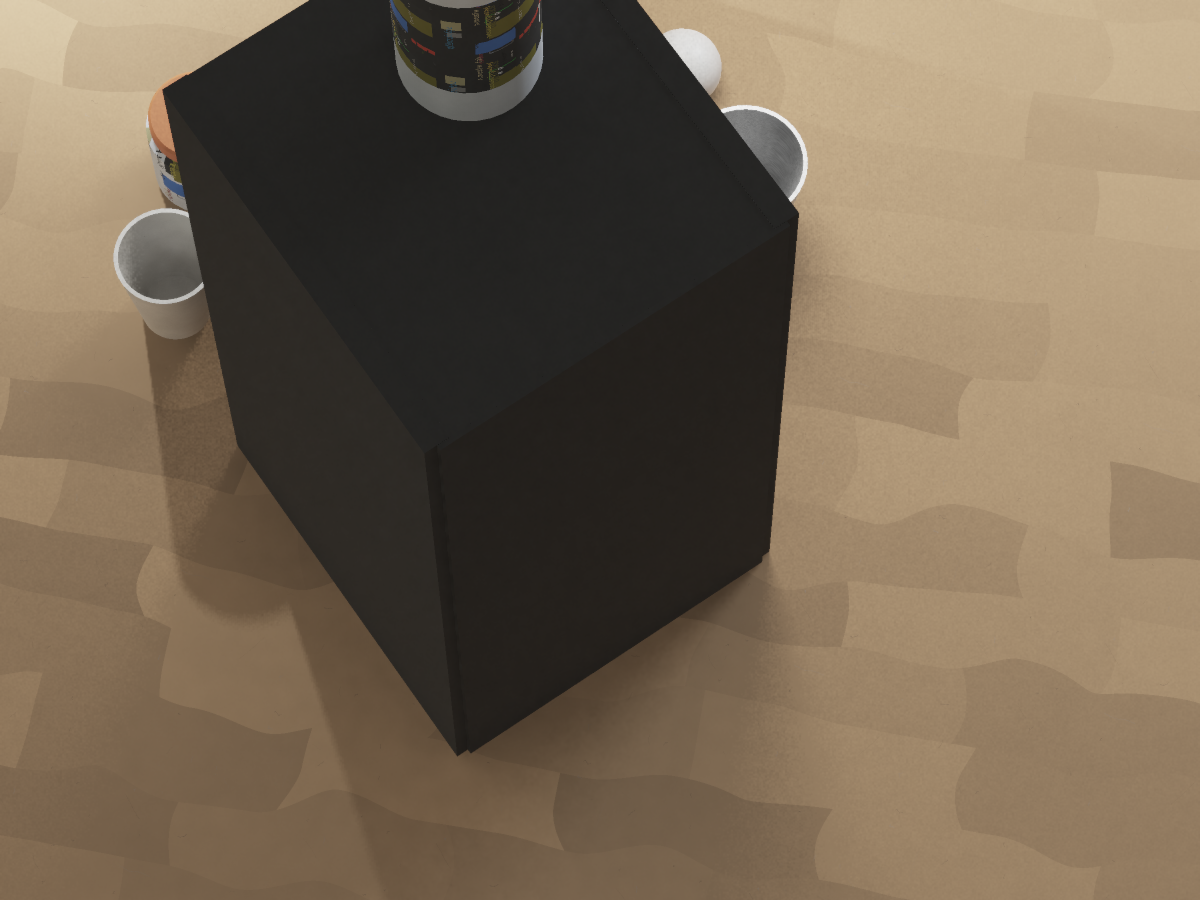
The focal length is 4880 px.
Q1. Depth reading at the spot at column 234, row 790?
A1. Depth: 11.1 feet.

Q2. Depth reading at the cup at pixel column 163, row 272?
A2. Depth: 11.5 feet.

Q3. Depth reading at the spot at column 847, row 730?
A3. Depth: 11.1 feet.

